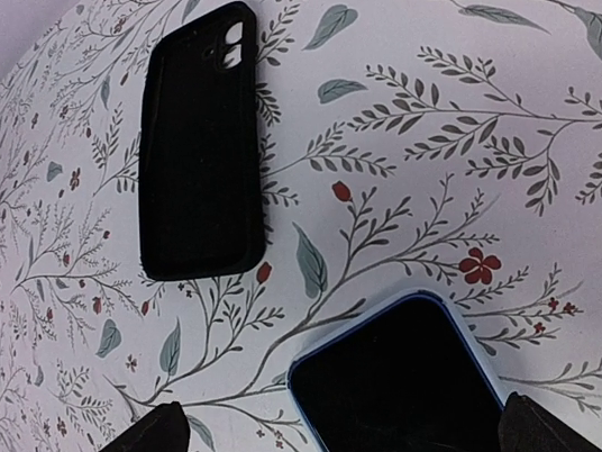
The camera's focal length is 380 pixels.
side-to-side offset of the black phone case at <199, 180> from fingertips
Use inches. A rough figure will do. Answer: left 3 in
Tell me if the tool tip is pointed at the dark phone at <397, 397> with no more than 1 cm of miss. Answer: no
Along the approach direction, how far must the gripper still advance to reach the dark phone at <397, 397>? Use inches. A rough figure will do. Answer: about 1 in
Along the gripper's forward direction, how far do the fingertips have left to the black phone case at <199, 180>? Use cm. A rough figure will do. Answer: about 12 cm
